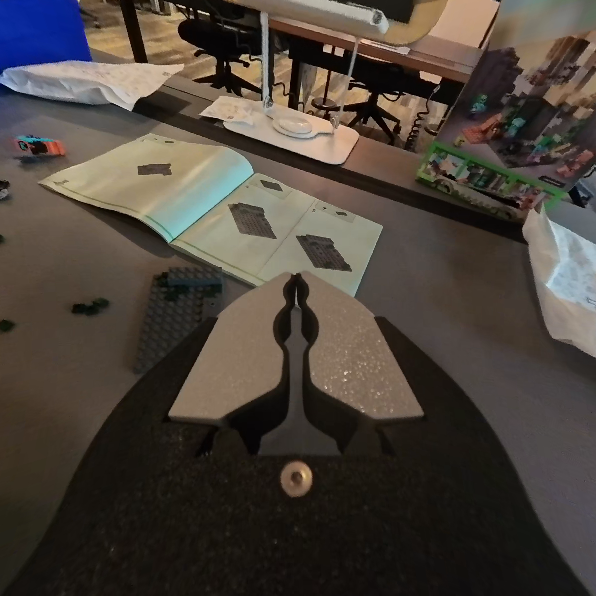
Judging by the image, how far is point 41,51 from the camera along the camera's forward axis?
454 millimetres

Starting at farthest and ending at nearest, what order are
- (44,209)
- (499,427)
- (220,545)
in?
(44,209) > (499,427) > (220,545)

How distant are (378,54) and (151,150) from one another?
1.360m

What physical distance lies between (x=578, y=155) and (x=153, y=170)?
543 millimetres

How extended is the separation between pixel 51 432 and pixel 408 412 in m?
0.226

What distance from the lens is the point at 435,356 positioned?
253mm

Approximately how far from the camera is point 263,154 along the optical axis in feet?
1.395

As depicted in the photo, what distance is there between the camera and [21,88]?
40.9 cm

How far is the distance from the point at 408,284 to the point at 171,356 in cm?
27.7

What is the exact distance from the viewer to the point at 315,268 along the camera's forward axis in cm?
29.3

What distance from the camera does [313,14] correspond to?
34.4 cm

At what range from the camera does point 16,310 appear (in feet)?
0.719

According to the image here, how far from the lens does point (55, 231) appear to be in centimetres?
27.2

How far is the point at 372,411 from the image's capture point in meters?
0.066

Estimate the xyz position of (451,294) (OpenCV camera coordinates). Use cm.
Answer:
(17.4, -0.5, 30.3)

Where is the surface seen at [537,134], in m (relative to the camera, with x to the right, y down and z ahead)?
(0.313, -0.214, 0.344)

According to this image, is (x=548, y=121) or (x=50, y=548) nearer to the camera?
(x=50, y=548)

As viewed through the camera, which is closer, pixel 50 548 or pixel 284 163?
pixel 50 548

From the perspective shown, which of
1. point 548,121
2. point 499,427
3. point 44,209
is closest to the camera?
point 499,427

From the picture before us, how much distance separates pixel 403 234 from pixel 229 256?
229 millimetres

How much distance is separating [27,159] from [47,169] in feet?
0.110

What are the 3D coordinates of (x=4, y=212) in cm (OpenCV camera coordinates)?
(-30.8, -9.1, 27.6)
